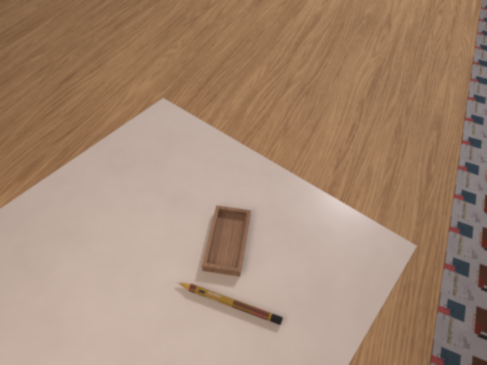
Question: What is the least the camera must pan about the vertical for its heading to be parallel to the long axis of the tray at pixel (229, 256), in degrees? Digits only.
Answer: 6

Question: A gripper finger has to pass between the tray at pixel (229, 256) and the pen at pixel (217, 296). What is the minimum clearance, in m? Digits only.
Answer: 0.02

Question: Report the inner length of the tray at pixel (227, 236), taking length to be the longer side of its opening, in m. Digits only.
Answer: 0.08

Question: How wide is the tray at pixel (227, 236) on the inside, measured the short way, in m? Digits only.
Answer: 0.04

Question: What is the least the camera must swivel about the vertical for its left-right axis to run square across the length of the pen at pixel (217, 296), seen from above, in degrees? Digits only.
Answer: 72

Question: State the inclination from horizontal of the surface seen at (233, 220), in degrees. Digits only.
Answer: 0

